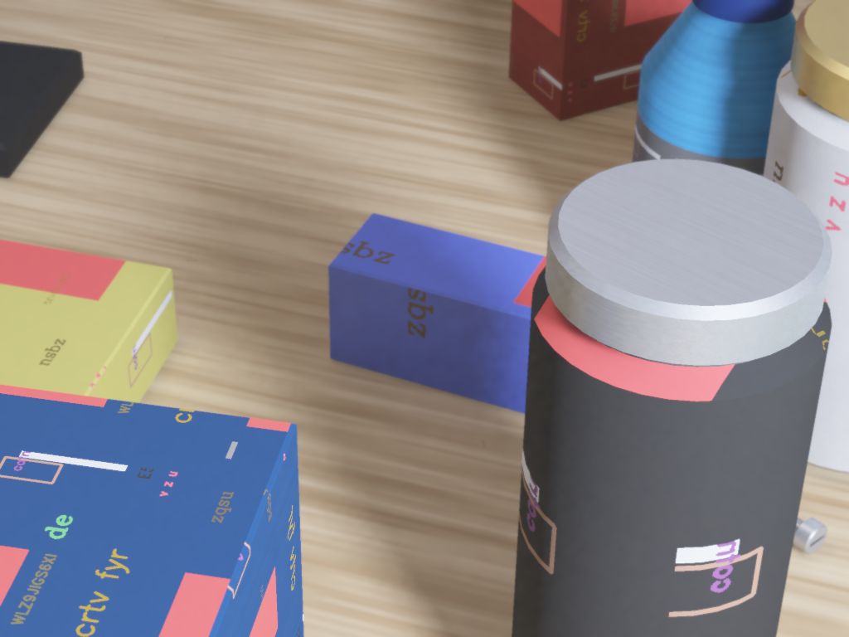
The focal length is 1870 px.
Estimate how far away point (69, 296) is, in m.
0.563
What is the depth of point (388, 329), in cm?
57.0
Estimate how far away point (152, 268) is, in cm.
57.5
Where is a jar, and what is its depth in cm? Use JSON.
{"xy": [669, 404], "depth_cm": 37.1}
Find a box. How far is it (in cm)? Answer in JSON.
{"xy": [434, 309], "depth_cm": 55.8}
